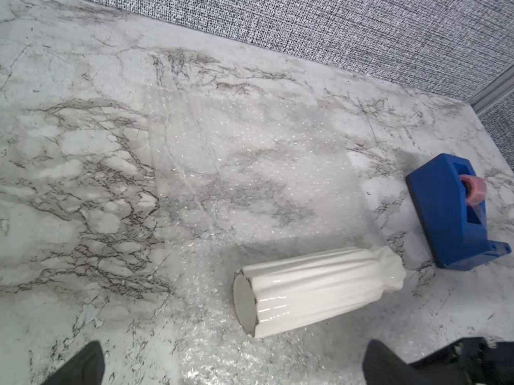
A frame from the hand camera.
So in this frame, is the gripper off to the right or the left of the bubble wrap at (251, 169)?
left
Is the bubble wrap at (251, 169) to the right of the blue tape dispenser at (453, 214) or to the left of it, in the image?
left
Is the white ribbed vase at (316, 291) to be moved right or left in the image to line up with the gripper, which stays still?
left
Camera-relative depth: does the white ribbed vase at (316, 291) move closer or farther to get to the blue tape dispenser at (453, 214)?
farther
